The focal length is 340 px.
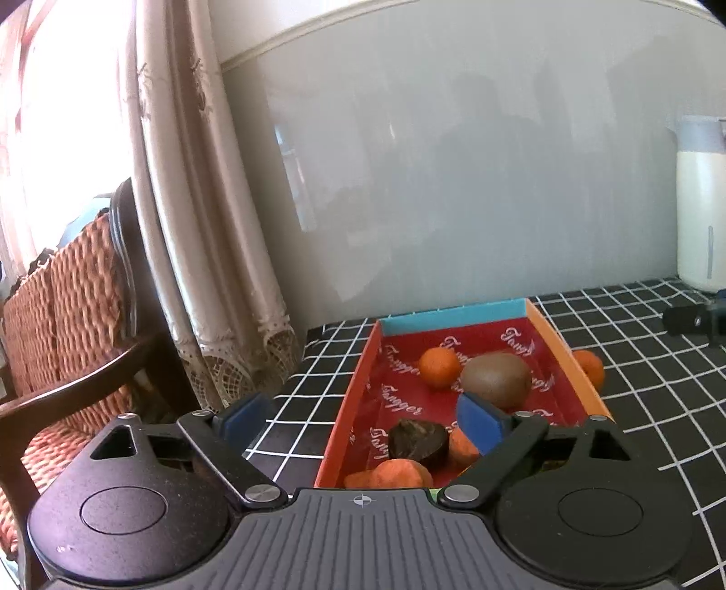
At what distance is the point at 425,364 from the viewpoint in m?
0.313

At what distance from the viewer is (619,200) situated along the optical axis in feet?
1.350

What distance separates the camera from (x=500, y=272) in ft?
1.685

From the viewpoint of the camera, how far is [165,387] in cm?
56.5

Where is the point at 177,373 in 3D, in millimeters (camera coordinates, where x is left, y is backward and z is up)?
(359, -579, -116)

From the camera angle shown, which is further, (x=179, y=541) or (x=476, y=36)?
(x=476, y=36)

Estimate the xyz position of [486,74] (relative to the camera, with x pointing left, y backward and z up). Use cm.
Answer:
(-19.3, -41.0, 37.4)

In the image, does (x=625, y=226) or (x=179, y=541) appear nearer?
(x=179, y=541)

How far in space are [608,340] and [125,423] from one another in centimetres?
42.2

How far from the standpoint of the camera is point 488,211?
48.8cm

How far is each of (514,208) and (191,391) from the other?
26.25 inches

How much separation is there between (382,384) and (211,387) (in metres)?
0.357

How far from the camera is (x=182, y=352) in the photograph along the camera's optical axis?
1.724ft

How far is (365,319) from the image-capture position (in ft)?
1.834

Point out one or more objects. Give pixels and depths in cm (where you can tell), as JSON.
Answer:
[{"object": "brown kiwi", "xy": [497, 379], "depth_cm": 24.8}, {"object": "wicker chair", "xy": [58, 309]}, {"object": "red box", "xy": [363, 377], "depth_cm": 28.8}, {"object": "curtain", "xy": [194, 227], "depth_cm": 49.0}]

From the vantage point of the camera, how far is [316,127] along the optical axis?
0.513 metres

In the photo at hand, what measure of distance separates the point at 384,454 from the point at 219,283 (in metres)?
0.424

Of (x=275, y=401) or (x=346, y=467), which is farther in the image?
(x=275, y=401)
